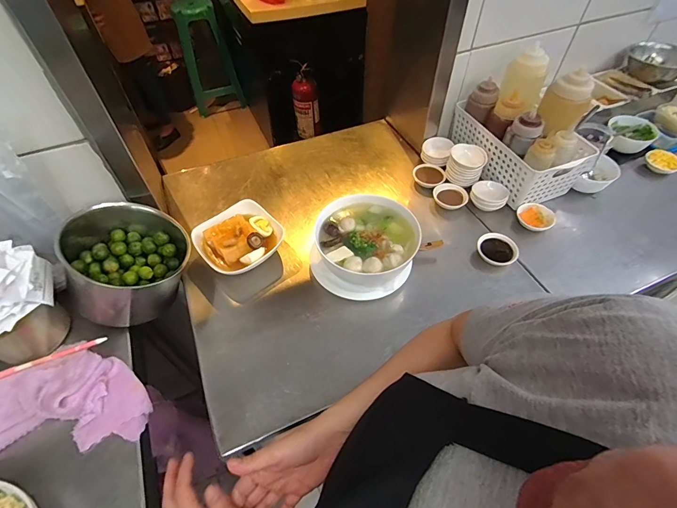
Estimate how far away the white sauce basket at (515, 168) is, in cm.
81.0
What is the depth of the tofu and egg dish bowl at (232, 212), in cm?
69.3
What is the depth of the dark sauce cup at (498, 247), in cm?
69.5
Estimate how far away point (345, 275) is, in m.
0.630
